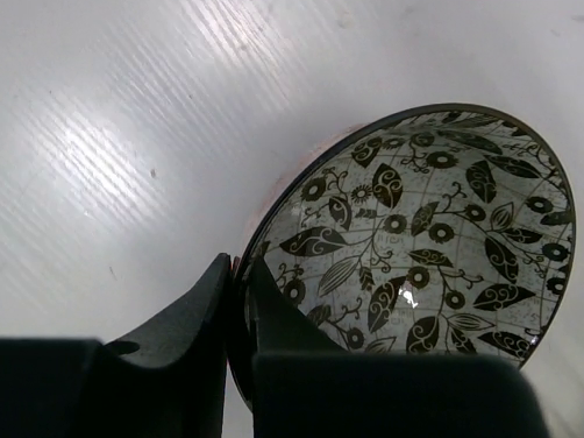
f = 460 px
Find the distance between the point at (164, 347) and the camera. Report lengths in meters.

0.074 meters

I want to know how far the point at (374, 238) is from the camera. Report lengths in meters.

0.184 meters

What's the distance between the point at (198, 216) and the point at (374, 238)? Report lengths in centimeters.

9.2 centimeters

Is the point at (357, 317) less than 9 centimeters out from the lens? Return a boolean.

false

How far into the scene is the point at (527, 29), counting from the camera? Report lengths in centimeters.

22.5 centimeters

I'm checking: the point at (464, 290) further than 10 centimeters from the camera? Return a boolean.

true

